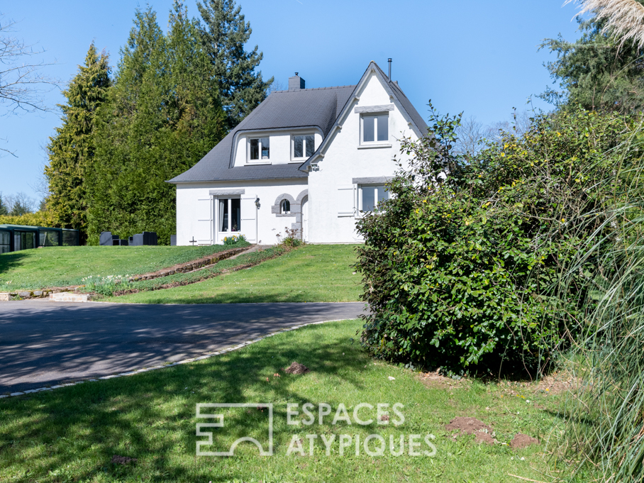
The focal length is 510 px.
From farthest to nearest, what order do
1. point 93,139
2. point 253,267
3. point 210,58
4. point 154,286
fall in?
point 210,58 > point 93,139 > point 253,267 > point 154,286

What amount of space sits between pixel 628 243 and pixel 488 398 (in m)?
2.50

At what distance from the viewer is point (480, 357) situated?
18.1 feet

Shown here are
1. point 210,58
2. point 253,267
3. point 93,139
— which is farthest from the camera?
point 210,58

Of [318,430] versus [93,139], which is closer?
[318,430]

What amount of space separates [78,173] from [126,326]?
32.2 metres

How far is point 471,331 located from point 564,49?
16.9 m

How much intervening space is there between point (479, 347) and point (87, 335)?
20.4 ft

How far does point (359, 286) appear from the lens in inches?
558

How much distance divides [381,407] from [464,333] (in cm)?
124

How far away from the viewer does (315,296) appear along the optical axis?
1301 centimetres

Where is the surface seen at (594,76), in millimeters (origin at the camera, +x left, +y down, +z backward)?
(-9545, -5762, -18108)

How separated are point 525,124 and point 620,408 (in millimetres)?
5983

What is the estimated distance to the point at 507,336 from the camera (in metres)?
5.18

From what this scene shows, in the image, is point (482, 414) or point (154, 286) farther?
point (154, 286)

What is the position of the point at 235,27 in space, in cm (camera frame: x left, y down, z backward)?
(773, -1905, -4563)

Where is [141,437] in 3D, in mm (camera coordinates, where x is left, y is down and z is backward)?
(1450, 1572, -4113)

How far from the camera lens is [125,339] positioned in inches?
311

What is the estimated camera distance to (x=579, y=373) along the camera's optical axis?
3.45m

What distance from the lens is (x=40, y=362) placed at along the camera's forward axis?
644cm

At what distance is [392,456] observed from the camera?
13.1 feet

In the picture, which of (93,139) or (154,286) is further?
(93,139)

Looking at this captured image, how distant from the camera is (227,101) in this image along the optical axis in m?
43.6
